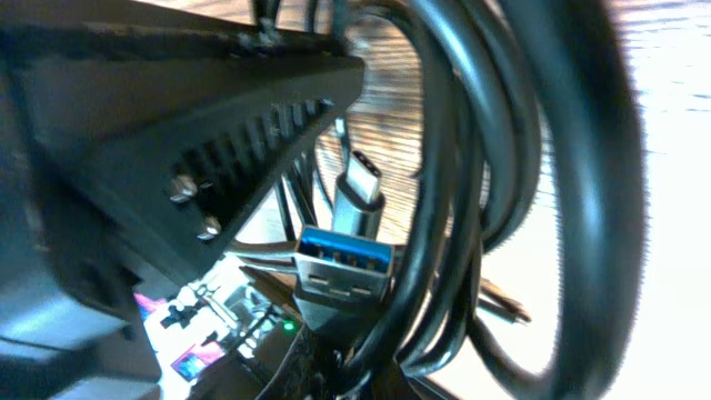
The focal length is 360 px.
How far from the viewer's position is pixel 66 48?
0.218ft

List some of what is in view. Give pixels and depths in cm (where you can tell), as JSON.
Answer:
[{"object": "blue USB plug", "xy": [346, 265], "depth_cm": 8.1}, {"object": "small silver plug", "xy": [361, 186]}]

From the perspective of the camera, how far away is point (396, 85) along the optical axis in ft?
0.41

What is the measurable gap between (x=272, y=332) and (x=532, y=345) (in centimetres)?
32.0

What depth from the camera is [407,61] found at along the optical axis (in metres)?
0.12

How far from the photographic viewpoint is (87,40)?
6.7cm

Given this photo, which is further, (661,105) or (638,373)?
(638,373)

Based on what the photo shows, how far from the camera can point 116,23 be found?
0.07m

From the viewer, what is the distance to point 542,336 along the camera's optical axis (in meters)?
0.16

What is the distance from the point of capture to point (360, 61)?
0.10m

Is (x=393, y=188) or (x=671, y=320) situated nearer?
(x=671, y=320)

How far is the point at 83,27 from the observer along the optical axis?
2.61 inches

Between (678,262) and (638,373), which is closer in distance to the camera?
(678,262)

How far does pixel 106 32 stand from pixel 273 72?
0.03 meters

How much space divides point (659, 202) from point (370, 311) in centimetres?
7.9

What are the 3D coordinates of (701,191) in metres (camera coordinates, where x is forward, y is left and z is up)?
(0.083, -0.082, 0.002)

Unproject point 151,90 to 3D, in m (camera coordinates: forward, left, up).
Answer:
(0.064, 0.036, 0.019)

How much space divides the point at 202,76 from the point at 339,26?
67 mm
